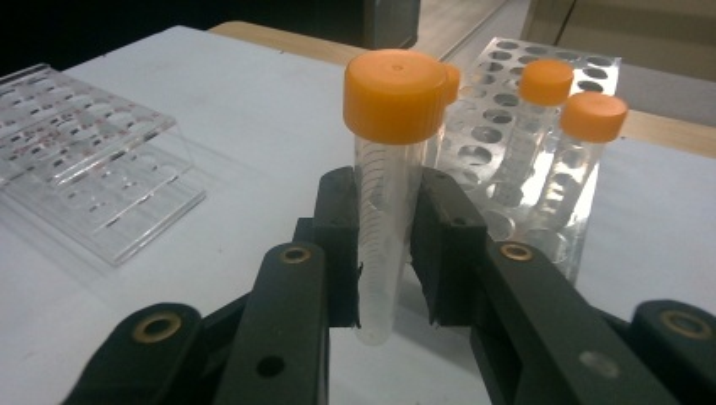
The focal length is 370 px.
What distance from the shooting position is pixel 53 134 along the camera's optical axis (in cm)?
23.4

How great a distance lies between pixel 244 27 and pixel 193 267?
1.610 feet

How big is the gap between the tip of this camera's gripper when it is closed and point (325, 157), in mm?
219

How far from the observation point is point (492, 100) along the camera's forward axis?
9.77 inches

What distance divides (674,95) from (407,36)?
1317 mm

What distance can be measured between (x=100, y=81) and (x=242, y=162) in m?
0.252

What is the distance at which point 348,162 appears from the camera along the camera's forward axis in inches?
12.51

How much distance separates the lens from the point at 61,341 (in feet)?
0.676

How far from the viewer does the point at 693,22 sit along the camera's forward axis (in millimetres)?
1094

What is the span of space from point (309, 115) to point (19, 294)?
0.262 metres

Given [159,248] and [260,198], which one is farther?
[260,198]

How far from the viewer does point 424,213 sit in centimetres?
8.7

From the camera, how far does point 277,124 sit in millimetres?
361

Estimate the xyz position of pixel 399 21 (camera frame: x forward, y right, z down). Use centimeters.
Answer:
(178.0, 20.4, -88.3)

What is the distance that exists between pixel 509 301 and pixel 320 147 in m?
0.286

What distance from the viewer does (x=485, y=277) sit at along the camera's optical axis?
0.074 meters

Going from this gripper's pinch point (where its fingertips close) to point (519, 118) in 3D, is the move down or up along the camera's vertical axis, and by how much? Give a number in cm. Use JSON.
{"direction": "up", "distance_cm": 4.5}

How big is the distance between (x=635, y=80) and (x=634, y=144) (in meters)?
1.990

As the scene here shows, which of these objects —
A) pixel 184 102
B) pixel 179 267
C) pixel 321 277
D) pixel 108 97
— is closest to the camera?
pixel 321 277

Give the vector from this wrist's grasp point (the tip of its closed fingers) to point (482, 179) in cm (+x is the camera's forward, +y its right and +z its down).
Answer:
(7.6, 5.5, -1.8)

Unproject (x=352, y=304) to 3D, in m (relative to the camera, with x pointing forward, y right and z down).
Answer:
(0.080, -0.001, 0.022)

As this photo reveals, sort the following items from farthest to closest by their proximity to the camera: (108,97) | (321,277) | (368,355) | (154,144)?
(154,144) > (108,97) > (368,355) > (321,277)

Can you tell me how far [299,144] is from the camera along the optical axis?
33.9cm

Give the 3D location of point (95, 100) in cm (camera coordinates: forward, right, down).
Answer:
(26.2, -18.8, -7.3)

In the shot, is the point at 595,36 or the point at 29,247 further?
the point at 595,36

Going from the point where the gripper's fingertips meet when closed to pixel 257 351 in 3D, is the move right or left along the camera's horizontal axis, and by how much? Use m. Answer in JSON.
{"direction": "left", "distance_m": 0.023}

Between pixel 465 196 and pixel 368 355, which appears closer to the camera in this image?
pixel 465 196
